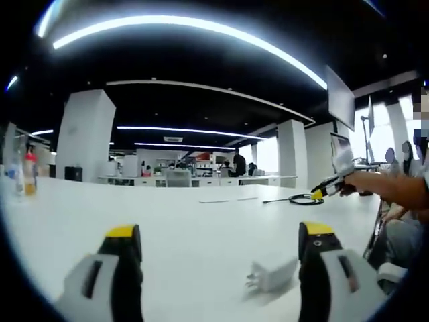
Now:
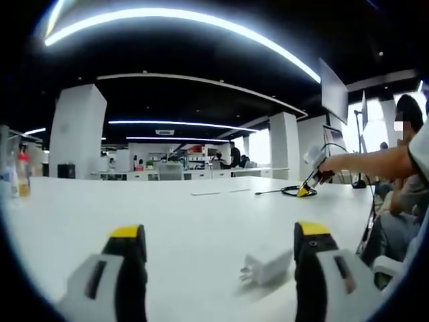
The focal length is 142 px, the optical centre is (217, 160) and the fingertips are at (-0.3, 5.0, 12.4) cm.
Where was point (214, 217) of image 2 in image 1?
[221, 224]
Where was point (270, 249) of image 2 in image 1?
[276, 256]
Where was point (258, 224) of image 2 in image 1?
[265, 232]
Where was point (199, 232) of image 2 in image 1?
[205, 239]
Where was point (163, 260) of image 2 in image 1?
[165, 265]
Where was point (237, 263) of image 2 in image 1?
[243, 270]
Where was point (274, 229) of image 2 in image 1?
[280, 237]
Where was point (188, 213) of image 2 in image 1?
[194, 220]
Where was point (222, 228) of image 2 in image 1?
[228, 236]
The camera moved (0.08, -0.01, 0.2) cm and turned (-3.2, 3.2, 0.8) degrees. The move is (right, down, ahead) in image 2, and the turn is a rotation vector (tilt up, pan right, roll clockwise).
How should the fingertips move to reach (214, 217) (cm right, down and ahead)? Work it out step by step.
In image 1: (221, 224)
Lens distortion: small
Without the rotation = (221, 224) rotated by (3.2, -3.2, -0.8) degrees = (214, 215)
Disparity in y = 215 - 217 = -2 px, too small to triangulate
Estimated depth ≈ 33.8 cm
Right of the camera ≈ -0.9 cm
Down from the camera ≈ 14.2 cm
From the fingertips = (right, down, depth) - fingertips = (-0.9, 14.2, 33.8) - (-0.3, 5.0, 12.4) = (-0.6, 9.2, 21.4) cm
Would closing now pinch that exact spot? no
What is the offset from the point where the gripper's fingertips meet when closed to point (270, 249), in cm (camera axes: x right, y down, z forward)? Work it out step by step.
In image 1: (276, 256)
Lens distortion: too large to triangulate
Estimated depth ≈ 12.4 cm
Right of the camera ≈ 5.7 cm
Down from the camera ≈ 9.6 cm
From the fingertips = (right, down, depth) - fingertips = (5.7, 9.6, 12.4) - (-0.3, 5.0, 12.4) = (6.0, 4.6, 0.0) cm
Would closing now pinch that exact spot? no
